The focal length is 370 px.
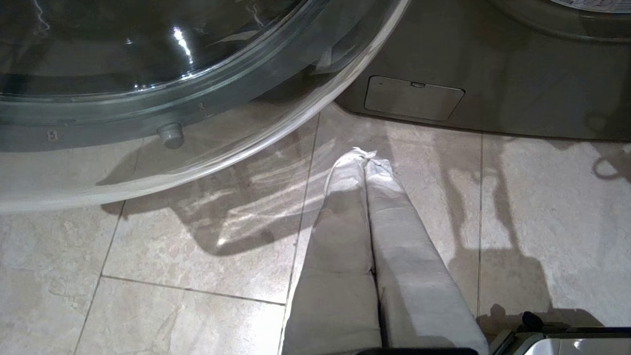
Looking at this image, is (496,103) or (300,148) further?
(300,148)

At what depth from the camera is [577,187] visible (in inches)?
27.68

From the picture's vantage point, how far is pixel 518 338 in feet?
1.319

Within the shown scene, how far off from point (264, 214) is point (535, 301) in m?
0.513

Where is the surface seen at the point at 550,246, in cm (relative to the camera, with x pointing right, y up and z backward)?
(43.6, -12.9, -66.4)

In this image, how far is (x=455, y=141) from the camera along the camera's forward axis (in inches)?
29.21

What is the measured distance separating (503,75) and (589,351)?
39.2 cm

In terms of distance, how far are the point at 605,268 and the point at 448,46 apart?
19.95 inches

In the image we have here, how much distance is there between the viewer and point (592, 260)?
0.654 metres

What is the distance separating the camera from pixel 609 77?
1.768 ft

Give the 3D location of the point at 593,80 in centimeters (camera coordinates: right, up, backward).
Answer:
(42.3, 14.8, -54.8)

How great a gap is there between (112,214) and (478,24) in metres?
0.688

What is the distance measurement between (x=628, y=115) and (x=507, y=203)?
0.827 feet

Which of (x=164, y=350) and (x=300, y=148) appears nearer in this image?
(x=164, y=350)

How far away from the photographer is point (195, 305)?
0.641m

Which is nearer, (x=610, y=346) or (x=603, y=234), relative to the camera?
(x=610, y=346)

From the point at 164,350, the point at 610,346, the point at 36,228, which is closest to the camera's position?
the point at 610,346

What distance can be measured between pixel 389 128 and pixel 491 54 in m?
0.261

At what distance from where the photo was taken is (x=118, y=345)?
2.037ft

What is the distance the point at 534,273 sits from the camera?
649mm

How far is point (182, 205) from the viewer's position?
0.704 m

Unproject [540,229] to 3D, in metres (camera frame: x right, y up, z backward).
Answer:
(0.425, -0.098, -0.677)

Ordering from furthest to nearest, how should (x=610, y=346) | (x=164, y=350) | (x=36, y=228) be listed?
(x=36, y=228) > (x=164, y=350) > (x=610, y=346)
